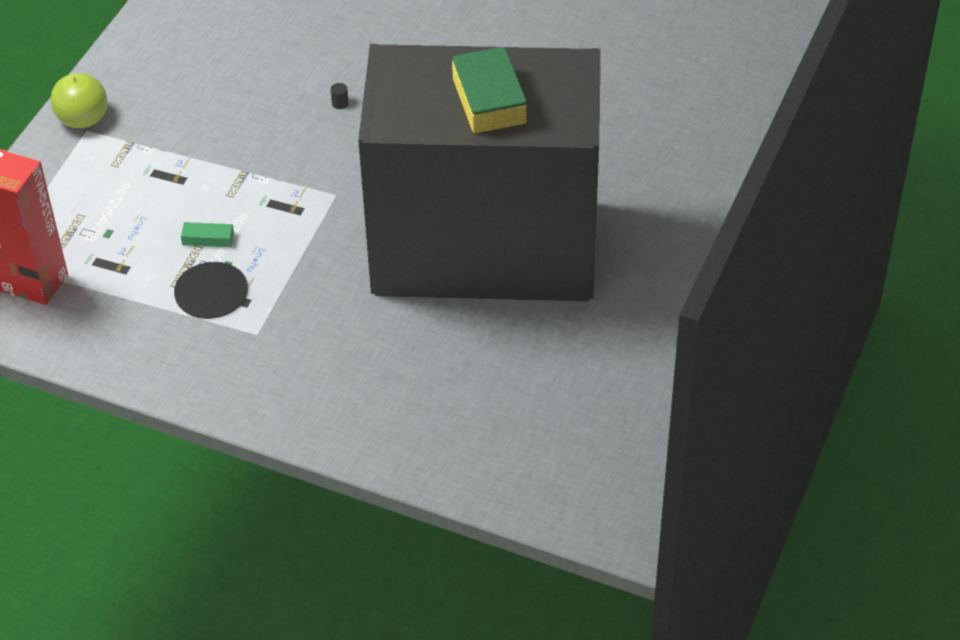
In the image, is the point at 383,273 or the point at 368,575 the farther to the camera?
the point at 368,575

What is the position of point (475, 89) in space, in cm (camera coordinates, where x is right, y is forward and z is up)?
(-0.5, 254.2, 28.0)

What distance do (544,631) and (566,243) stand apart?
91.3 centimetres

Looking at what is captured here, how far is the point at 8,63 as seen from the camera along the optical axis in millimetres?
4245

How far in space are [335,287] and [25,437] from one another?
1.073m

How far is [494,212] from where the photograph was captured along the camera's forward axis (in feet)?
8.596

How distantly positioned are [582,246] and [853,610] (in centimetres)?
101.7

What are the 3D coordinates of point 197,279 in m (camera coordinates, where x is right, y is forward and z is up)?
(-0.373, 2.769, 0.054)

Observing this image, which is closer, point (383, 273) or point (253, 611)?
point (383, 273)

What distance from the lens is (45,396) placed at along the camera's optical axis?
3.679 m

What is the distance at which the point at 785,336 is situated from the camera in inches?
106.34

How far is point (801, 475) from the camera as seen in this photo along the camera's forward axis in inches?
133.28

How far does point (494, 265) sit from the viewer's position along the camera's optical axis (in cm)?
269.5

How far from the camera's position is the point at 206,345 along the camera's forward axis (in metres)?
2.701

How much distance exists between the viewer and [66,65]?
13.907 ft

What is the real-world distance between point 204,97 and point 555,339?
67.4 cm

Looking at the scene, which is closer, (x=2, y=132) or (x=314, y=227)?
(x=314, y=227)
